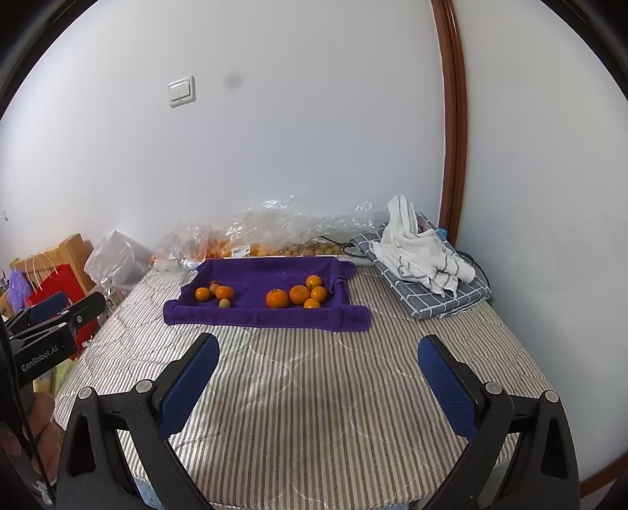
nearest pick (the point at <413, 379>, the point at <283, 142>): point at <413, 379>
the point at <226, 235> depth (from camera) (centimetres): 66.6
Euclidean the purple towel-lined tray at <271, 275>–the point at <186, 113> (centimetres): 54.7
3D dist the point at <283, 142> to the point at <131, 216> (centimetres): 60.3
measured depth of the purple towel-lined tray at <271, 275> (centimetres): 57.6
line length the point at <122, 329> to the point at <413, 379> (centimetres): 58.4
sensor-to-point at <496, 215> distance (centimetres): 48.6
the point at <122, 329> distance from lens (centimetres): 39.6
